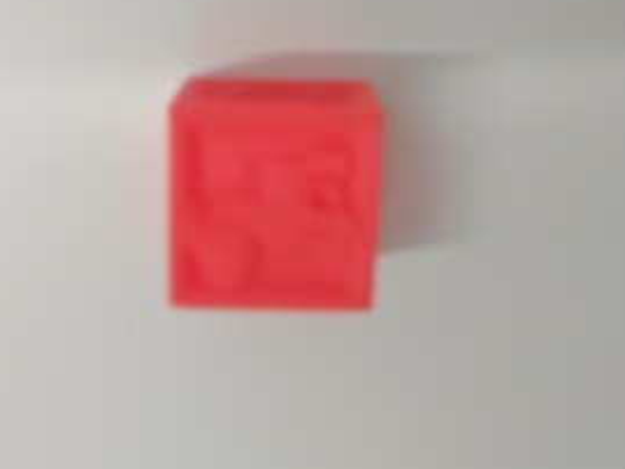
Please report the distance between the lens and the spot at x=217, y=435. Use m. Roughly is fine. ~0.37 metres
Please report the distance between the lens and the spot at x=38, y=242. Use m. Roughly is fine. ~0.35 metres
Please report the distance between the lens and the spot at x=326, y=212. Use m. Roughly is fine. ~0.30 metres
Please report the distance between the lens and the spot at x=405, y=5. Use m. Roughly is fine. ~0.34 metres
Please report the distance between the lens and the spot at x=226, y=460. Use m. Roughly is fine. ~0.37 metres
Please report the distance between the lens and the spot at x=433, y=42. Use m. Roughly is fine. ~0.34 metres
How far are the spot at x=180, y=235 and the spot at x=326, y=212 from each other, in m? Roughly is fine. ~0.04 metres
